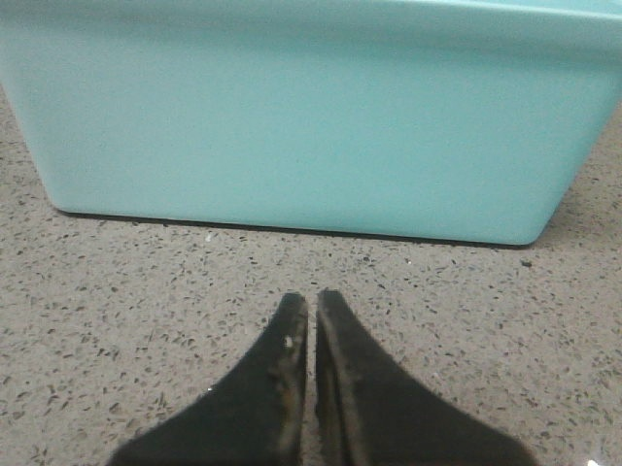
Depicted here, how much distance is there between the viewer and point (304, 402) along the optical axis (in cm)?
6.6

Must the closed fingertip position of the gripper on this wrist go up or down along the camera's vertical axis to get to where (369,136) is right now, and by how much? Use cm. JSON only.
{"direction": "up", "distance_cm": 6.2}

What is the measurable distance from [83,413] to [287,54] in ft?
0.422

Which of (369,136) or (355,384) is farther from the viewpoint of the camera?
(369,136)

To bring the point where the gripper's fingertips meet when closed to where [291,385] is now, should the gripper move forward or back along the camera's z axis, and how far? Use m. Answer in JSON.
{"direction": "back", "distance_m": 0.045}

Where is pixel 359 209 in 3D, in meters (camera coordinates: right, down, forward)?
(0.020, -0.002, 0.205)

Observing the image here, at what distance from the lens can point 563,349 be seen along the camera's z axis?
0.178 metres

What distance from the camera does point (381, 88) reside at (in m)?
0.168

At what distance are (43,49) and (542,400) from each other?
0.669ft

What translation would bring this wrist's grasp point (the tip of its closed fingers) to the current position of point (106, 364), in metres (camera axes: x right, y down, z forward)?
(-0.066, 0.016, 0.041)

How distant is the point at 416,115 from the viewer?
17.5 centimetres

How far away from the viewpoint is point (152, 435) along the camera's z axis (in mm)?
56

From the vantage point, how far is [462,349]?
0.174 metres

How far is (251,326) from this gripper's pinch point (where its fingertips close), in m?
0.063

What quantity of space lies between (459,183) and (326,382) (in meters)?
0.127

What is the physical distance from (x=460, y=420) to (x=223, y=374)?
11.1 centimetres

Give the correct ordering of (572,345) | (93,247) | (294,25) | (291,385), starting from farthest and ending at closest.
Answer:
(93,247) → (572,345) → (294,25) → (291,385)

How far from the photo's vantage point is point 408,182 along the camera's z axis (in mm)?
195

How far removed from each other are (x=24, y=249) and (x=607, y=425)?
0.729 ft

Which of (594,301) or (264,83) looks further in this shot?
(594,301)

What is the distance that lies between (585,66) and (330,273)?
0.118 metres

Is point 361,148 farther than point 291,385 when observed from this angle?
Yes

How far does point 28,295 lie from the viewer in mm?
178

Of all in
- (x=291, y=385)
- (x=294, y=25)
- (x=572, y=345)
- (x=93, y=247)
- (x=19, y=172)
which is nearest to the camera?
(x=291, y=385)

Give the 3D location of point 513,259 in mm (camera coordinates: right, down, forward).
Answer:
(91, 21, 217)

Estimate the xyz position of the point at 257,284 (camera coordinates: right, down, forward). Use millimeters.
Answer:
(-22, 29, 191)

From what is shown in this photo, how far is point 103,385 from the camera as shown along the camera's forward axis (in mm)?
151
